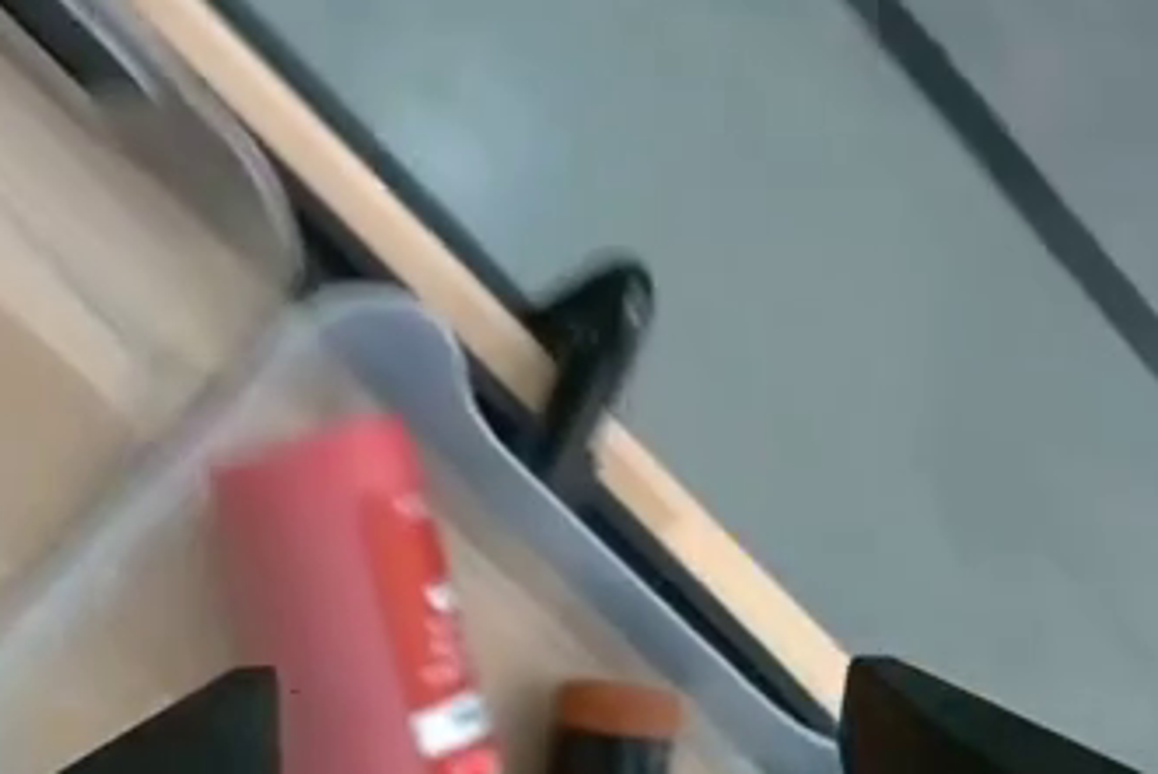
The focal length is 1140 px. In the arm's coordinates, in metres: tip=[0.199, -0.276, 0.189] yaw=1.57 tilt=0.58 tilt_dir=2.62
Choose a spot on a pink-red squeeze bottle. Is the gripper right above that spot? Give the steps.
Pink-red squeeze bottle: pixel (341, 590)
Spot straight below the gripper: (319, 703)
Offset right in the picture: about 0.004 m
Offset up in the picture: about 0.025 m
Picture right, in the arm's axes = (cos(yaw), sin(yaw)) = (cos(1.57), sin(1.57)) = (0.001, 1.000)
Picture up, in the arm's axes = (-sin(yaw), cos(yaw)) = (-1.000, 0.001)
Move = offset right * picture right + offset up * picture up = 0.004 * (0.001, 1.000) + 0.025 * (-1.000, 0.001) = (-0.025, 0.004) m
New position = tip + move = (0.199, -0.276) + (-0.025, 0.004) = (0.174, -0.272) m
Distance to move = sqrt((-0.025)^2 + 0.004^2) = 0.025 m
Lined up (within 0.02 m)? 0.025 >= 0.02, so no
